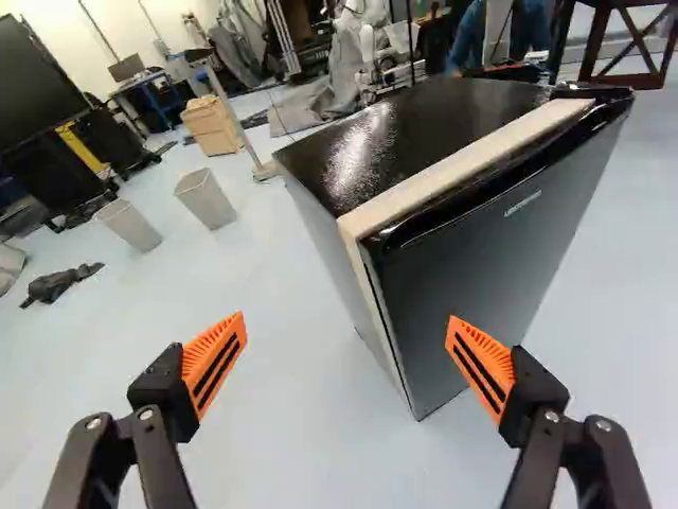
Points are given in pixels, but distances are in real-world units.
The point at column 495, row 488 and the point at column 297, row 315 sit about 93 cm from each other.
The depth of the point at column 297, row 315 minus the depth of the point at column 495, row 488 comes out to 58 cm.
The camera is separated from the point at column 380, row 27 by 212 cm.
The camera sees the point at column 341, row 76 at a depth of 295 cm.
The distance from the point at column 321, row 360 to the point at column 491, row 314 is 71 cm.
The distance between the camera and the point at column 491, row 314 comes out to 55 cm.
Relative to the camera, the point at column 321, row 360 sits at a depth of 104 cm.
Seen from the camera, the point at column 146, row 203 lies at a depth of 294 cm.
